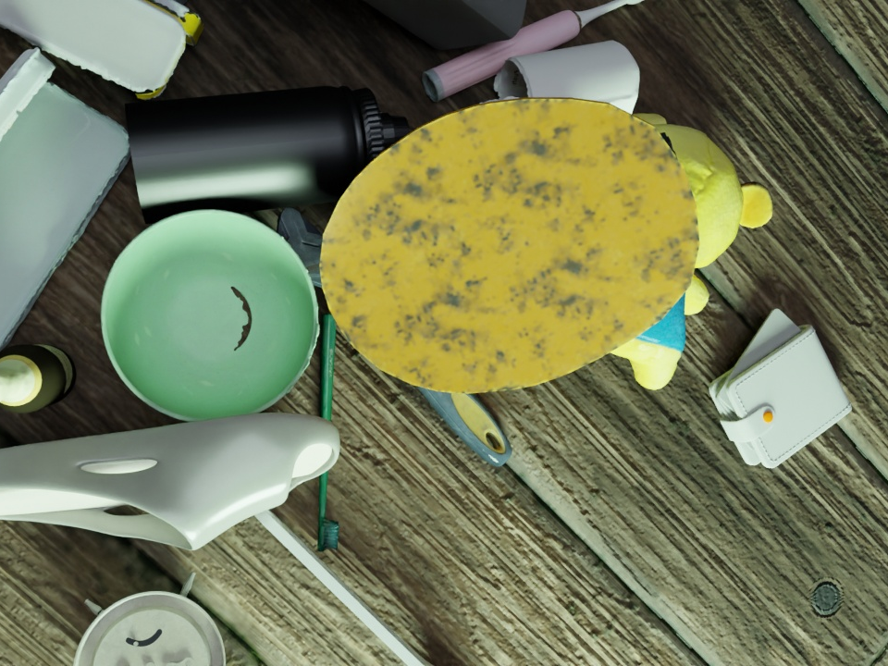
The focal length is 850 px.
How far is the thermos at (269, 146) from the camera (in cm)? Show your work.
Edges: (130, 162), (411, 130)
True size parallel to the image plane: about 21.1 cm
Apparent size = sqrt((411 - 130)^2 + (162 - 130)^2) = 283 px
Distance from the camera = focal length * true size / apparent size = 850 * 21.1 / 283 = 63.4 cm
